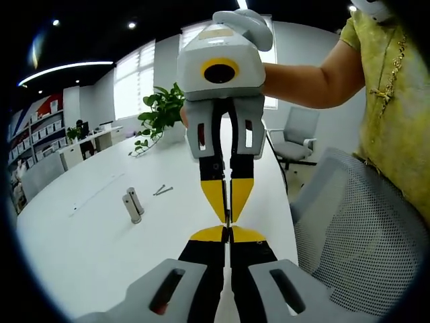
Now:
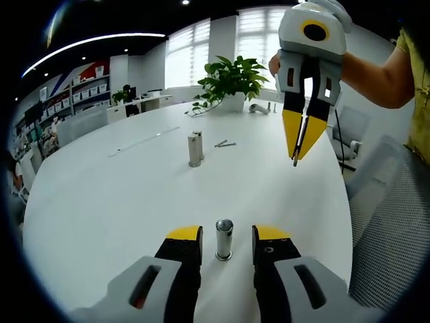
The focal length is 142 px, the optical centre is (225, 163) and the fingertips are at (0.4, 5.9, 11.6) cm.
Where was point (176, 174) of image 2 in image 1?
[120, 233]
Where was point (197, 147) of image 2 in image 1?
[134, 205]
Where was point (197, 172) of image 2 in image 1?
[138, 228]
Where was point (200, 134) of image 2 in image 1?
[133, 192]
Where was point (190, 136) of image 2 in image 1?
[124, 197]
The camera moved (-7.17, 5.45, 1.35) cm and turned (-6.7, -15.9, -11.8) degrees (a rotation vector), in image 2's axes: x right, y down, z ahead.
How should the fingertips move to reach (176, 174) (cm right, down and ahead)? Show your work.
In image 1: (120, 233)
Lens distortion: too large to triangulate
Depth by eye ~ 26.0 cm
Right of the camera ~ -9.4 cm
Down from the camera ~ 2.0 cm
From the fingertips = (right, down, depth) - fingertips = (-9.4, 2.0, 26.0) - (0.4, 5.9, 11.6) = (-9.8, -3.9, 14.4) cm
Between the fingers? no
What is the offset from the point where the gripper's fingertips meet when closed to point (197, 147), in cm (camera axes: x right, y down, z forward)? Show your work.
In image 1: (134, 205)
Lens distortion: too large to triangulate
Depth by eye ~ 27.4 cm
Right of the camera = (x - centre x) * depth / focal length = (197 - 225) * 27.4 / 142 = -5.4 cm
Down from the camera = (y - centre y) * depth / focal length = (147 - 163) * 27.4 / 142 = -3.1 cm
From the fingertips = (right, down, depth) - fingertips = (-5.4, -3.1, 27.4) - (0.4, 5.9, 11.6) = (-5.8, -9.0, 15.8) cm
Between the fingers? no
